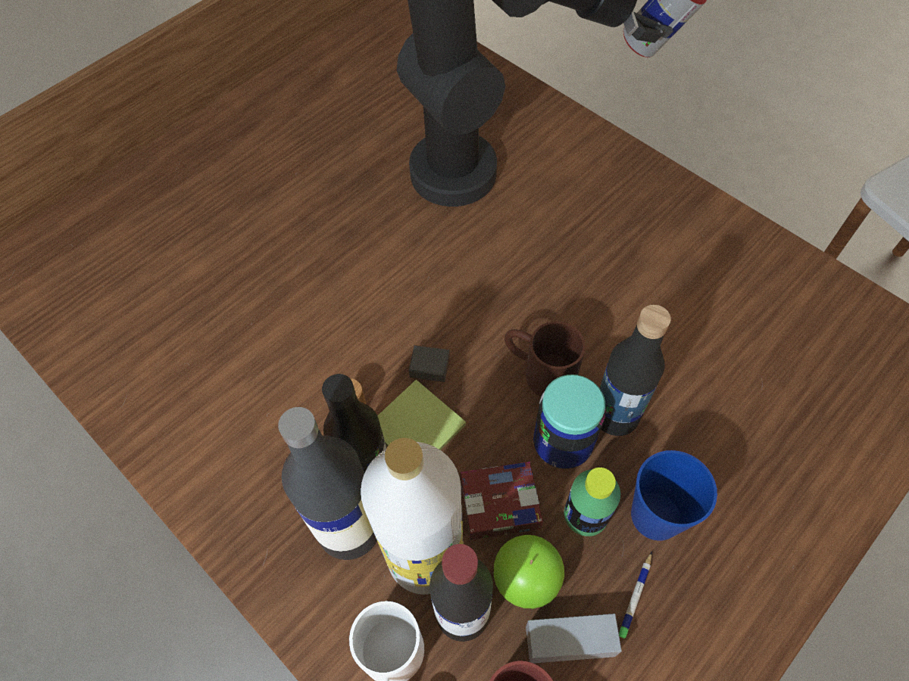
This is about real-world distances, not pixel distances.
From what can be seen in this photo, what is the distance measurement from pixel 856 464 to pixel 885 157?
1474 mm

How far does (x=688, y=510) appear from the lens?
840 mm

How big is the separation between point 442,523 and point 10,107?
220.5 centimetres

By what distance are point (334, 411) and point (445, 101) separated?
0.44m

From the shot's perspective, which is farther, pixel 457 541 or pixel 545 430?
pixel 545 430

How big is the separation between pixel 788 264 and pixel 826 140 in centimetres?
124.1

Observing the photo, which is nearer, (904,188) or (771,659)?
(771,659)

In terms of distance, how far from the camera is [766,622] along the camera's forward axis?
804mm

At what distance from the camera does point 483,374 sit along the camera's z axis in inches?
38.00

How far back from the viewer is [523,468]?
86.8 cm

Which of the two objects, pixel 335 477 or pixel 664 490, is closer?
pixel 335 477

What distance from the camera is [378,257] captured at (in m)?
1.06

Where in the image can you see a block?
[429, 363]

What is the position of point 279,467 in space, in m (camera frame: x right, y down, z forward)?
(-0.216, 0.156, 0.906)

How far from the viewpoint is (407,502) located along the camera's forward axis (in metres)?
0.60

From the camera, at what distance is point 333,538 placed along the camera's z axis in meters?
0.77

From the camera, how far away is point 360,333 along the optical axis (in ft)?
3.29

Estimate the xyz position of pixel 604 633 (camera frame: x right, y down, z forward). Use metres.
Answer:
(0.156, 0.304, 0.762)
